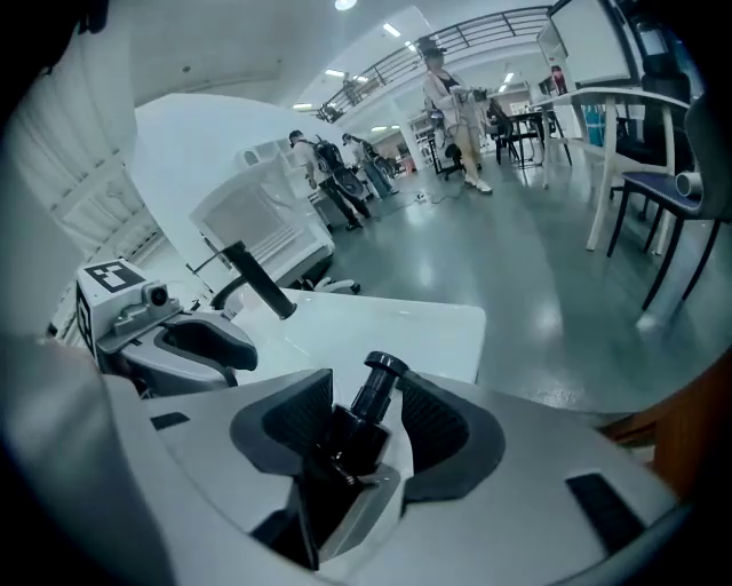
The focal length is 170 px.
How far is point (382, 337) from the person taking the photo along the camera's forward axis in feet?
0.646

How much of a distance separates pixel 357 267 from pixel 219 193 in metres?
1.147

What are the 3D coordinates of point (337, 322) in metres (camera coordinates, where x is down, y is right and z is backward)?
(0.054, -0.043, -0.259)

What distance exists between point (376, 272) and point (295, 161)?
273.2 cm

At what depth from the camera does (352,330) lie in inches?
9.02

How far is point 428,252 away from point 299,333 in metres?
1.117

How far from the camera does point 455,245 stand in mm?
1099

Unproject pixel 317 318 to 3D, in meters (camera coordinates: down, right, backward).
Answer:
(0.055, -0.085, -0.292)

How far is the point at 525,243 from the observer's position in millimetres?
787

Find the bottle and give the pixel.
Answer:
(350, 430)

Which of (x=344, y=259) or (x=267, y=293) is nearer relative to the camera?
(x=267, y=293)

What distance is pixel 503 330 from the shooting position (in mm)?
564

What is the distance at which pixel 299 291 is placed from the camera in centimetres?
40.2

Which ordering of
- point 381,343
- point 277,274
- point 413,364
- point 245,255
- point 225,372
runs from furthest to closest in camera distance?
point 277,274 → point 245,255 → point 381,343 → point 413,364 → point 225,372

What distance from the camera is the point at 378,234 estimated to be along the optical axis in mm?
1907

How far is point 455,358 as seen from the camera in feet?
0.449

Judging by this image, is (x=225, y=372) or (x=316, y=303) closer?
(x=225, y=372)

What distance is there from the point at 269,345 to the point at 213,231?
25.29 inches
